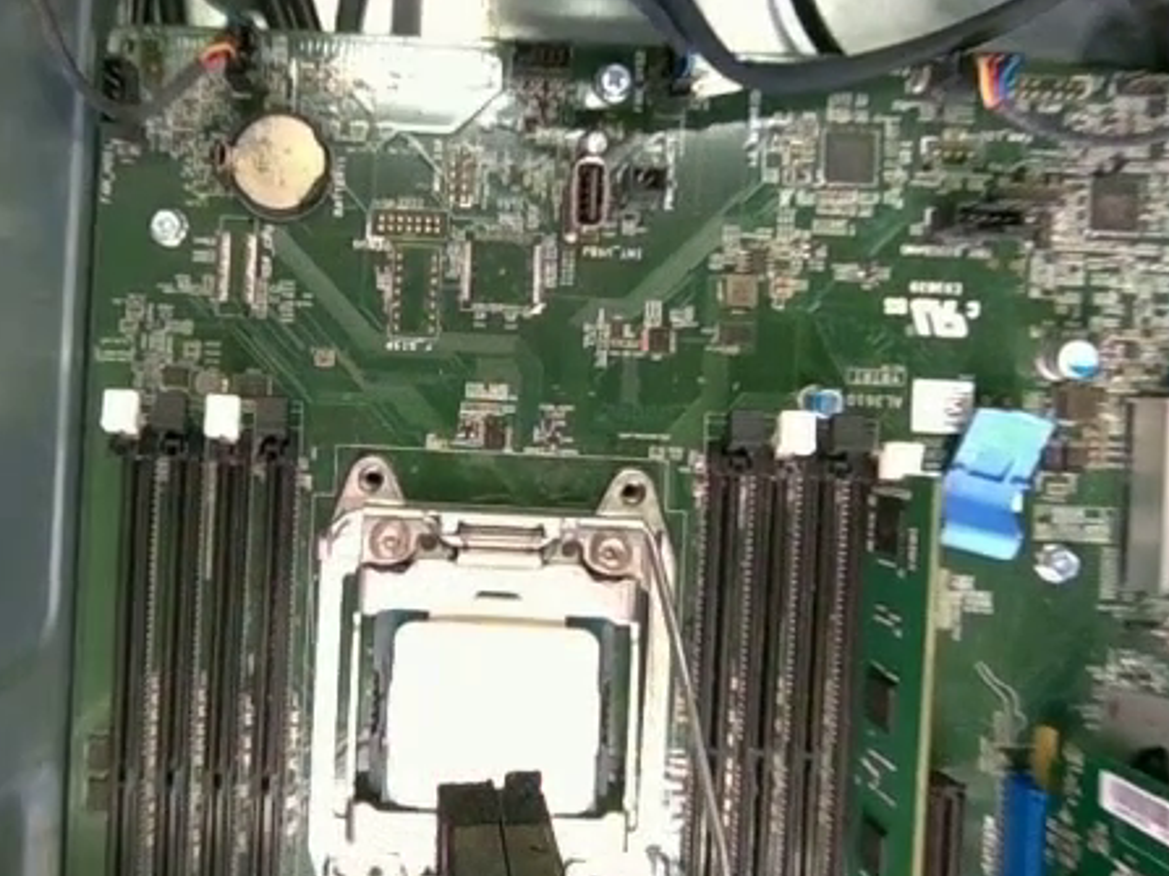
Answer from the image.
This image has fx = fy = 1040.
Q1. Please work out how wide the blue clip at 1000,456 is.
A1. approximately 1.6 centimeters

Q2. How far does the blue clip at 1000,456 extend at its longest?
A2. approximately 3.0 centimeters

